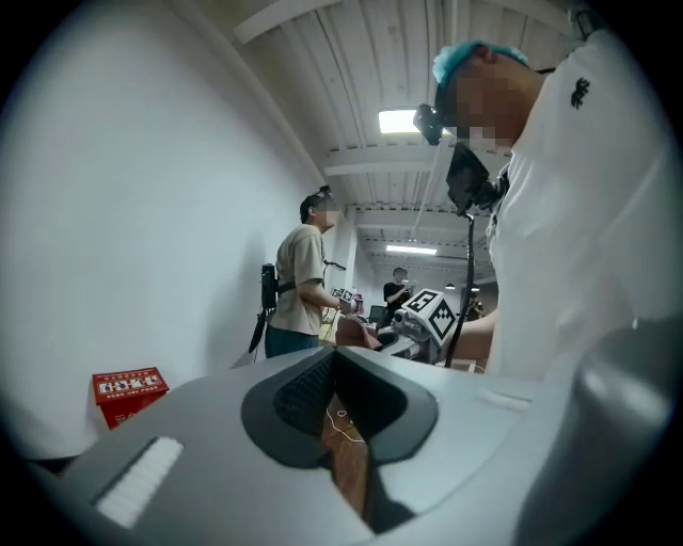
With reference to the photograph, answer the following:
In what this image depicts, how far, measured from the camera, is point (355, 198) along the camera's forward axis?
304.0 centimetres

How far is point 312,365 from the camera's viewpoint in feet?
0.27

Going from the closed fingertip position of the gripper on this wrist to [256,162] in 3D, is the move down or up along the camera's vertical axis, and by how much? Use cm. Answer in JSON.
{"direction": "up", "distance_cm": 97.0}

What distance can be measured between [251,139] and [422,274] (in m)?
4.71

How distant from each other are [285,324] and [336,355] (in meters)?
0.82

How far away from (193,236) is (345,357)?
115.3 centimetres

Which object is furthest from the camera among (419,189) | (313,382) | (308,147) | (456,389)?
(419,189)

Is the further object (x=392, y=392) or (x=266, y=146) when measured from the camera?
(x=266, y=146)

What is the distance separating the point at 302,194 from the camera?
1.77 meters

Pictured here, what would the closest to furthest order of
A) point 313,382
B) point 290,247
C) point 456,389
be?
point 456,389 → point 313,382 → point 290,247

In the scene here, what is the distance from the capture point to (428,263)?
426.4cm

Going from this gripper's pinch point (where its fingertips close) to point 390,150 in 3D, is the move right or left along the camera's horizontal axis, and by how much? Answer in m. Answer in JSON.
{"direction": "right", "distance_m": 0.613}

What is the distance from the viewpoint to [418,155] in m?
1.64

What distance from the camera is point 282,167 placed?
1.40m

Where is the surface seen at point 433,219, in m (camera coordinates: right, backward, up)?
(1.860, -2.934, 1.078)

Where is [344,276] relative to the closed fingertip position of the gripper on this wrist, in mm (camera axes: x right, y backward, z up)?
(24, -2574, -26)

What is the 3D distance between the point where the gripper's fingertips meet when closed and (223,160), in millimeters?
1383

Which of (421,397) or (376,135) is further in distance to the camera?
(376,135)

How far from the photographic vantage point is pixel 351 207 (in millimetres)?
3121

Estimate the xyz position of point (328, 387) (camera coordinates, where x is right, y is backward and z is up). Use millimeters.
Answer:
(-10, -96, -79)

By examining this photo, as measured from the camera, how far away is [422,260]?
4326 millimetres

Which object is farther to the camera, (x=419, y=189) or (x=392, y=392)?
(x=419, y=189)

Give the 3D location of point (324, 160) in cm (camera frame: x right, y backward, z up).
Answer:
(-24.0, -197.7, 155.8)

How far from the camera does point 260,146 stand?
3.584 ft

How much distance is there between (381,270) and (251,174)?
3.99 m

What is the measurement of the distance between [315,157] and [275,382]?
2258 mm

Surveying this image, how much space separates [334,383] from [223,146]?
143.9 cm
